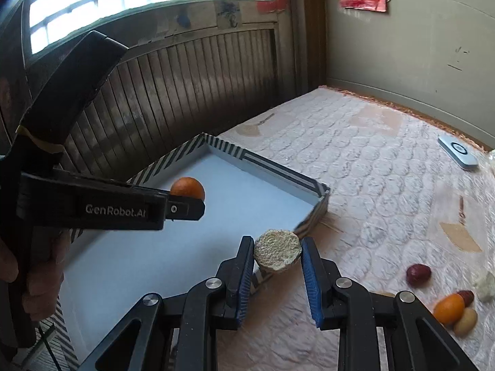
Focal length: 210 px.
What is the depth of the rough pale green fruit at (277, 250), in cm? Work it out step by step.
Real span ≈ 2.5 cm
Endpoints: (277, 229), (277, 273)
Span in pixels = 273 − 229 = 44 px
Distance from the camera = focal length × real span / span in pixels = 210 × 2.5 / 44 = 11.9 cm
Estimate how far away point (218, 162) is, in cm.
31.2
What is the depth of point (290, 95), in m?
0.679
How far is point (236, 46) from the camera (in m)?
0.439
